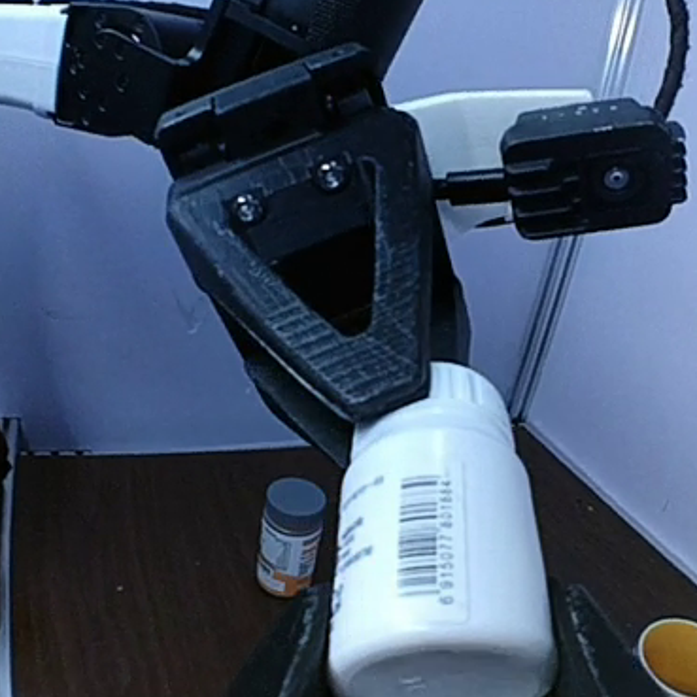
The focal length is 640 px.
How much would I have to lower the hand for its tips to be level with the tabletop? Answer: 38 centimeters.
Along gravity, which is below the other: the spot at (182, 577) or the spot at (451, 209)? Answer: The spot at (182, 577).
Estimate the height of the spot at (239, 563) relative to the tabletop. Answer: 0 centimeters.
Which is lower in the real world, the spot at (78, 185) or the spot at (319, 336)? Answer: The spot at (78, 185).
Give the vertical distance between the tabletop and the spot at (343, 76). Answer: 46 centimeters.
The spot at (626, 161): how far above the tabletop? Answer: 45 centimeters.
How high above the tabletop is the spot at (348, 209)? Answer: 43 centimeters.
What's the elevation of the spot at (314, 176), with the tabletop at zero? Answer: 43 centimeters.
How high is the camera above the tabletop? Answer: 46 centimeters.
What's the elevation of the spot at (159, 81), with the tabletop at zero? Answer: 44 centimeters.
